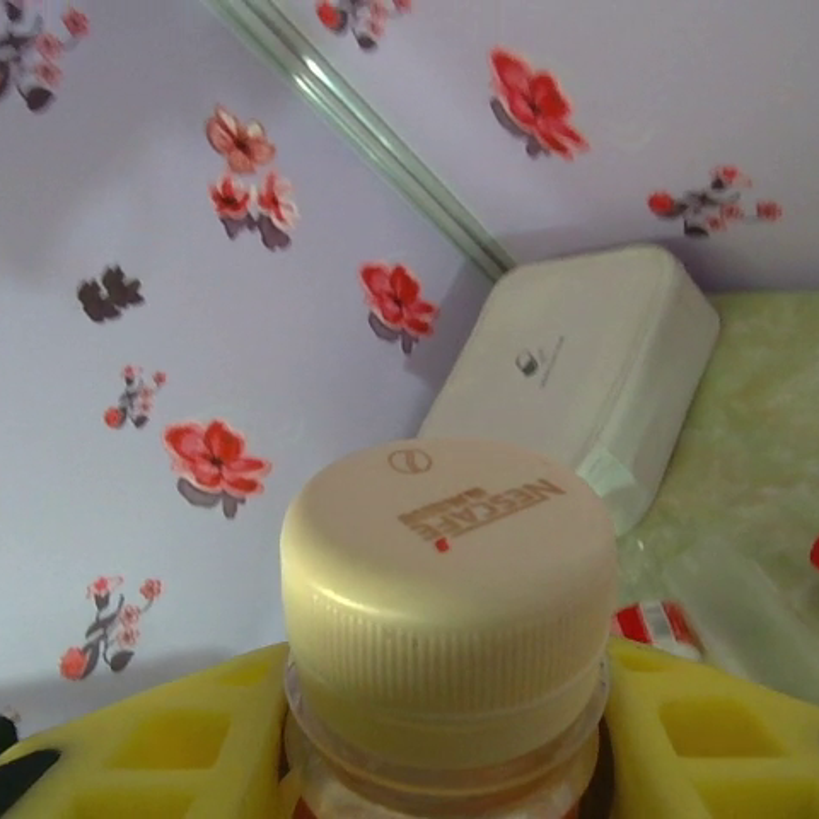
Jaw opening for the cream cap? Answer: about 3.5 cm
Estimate the distance between the camera and the cream cap. Answer: about 6.4 cm
